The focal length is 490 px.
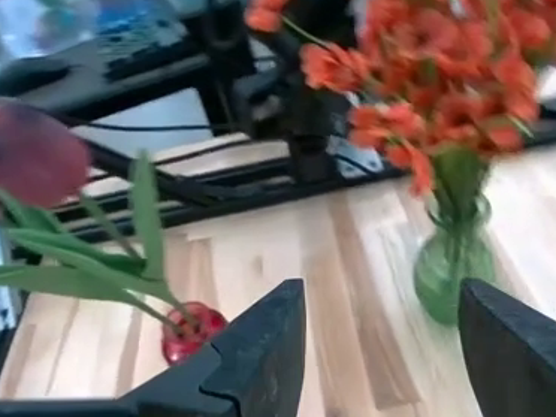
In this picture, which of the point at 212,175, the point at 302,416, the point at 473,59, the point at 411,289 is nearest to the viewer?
the point at 473,59

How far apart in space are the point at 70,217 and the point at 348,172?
0.371 m

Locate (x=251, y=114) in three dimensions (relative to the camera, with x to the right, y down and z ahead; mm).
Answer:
(-18, -69, 360)

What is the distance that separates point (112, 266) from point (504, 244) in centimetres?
40.4

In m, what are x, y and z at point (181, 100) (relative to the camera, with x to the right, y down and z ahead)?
(-0.167, -0.191, 0.886)

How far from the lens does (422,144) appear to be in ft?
0.812

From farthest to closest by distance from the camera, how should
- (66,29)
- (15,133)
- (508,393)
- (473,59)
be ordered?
(66,29) → (473,59) → (15,133) → (508,393)

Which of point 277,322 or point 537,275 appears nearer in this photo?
point 277,322

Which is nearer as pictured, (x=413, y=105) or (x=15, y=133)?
(x=15, y=133)

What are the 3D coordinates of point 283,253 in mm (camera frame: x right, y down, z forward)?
(8, 52, 560)

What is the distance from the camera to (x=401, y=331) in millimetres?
450

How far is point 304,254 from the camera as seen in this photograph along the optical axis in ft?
1.806

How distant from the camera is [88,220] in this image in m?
0.659

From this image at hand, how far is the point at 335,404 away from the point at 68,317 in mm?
322

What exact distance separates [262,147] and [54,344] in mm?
360

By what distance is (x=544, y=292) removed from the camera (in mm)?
440

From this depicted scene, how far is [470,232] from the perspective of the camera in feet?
1.183

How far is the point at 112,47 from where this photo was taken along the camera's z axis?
2.838 ft

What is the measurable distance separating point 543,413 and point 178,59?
84.3cm

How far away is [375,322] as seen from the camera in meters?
0.464

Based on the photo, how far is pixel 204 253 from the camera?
23.21 inches

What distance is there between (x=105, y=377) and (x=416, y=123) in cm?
40.2

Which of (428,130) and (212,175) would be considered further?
(212,175)
